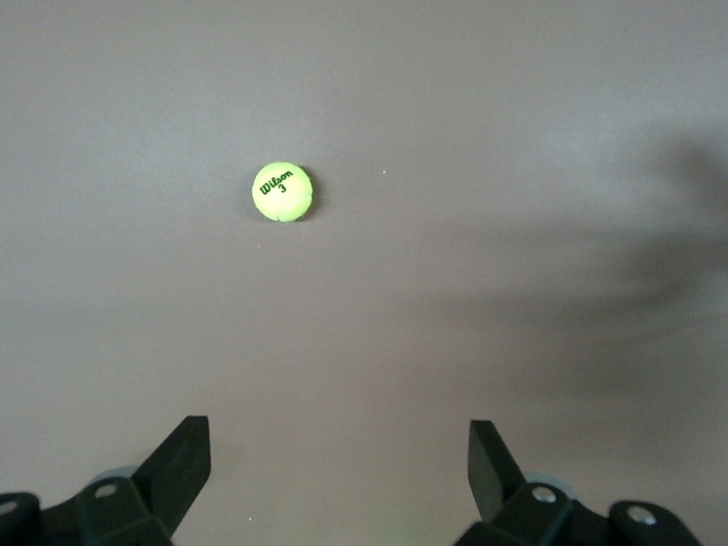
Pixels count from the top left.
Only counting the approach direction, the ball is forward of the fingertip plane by 339 mm.
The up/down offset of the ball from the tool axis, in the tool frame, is 134 mm up.
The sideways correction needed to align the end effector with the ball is 86 mm left.
